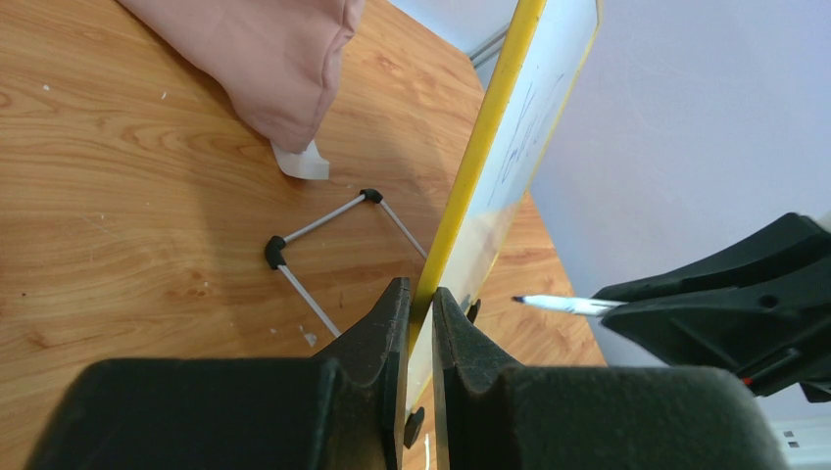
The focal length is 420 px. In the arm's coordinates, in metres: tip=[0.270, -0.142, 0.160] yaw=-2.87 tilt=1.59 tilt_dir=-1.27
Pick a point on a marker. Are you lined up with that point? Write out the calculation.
Marker: at (581, 305)
Going straight down, the gripper lands at: (421, 291)
Offset right in the picture ≈ 0.119 m
Offset up in the picture ≈ 0.048 m (measured in the arm's xy plane; from this camera angle, the point appears below the landing spot)
Picture right, in the arm's axes = (cos(yaw), sin(yaw)) = (cos(-2.87), sin(-2.87)) = (-0.963, -0.268)
Picture up, in the arm's axes = (-sin(yaw), cos(yaw)) = (0.268, -0.963)
Move = offset right × picture right + offset up × picture up = 0.119 × (-0.963, -0.268) + 0.048 × (0.268, -0.963) = (-0.102, -0.078) m
Target = tip + move = (0.270, -0.142) + (-0.102, -0.078) = (0.168, -0.220) m
Length of the move = √((-0.102)² + (-0.078)²) = 0.128 m
Lined up (within 0.02 m)? 0.128 ≥ 0.02, so no
